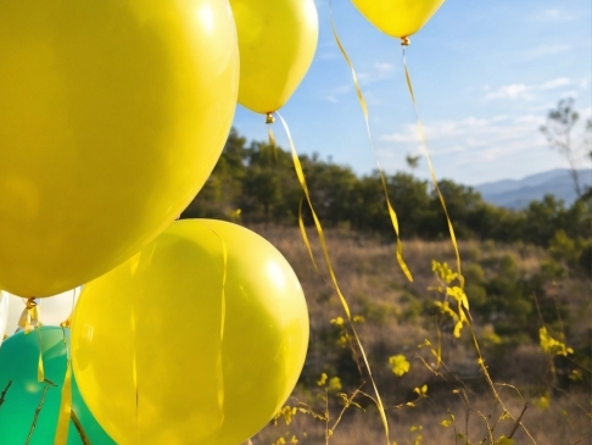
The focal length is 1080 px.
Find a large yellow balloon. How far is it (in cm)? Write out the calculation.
Position in the image: (191, 341)
Endpoints: (109, 432), (277, 251)
Span in pixels = sqrt((277 - 109)^2 + (432 - 251)^2) = 247 px
Physical span: about 26.0 cm
Distance = focal length * physical span / span in pixels = 1080 * 26.0 / 247 = 113.7 cm
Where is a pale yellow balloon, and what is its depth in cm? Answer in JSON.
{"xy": [52, 81], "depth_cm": 82.6}
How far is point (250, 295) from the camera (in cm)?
114.5
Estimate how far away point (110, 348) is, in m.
1.129
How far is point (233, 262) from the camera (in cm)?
115.1
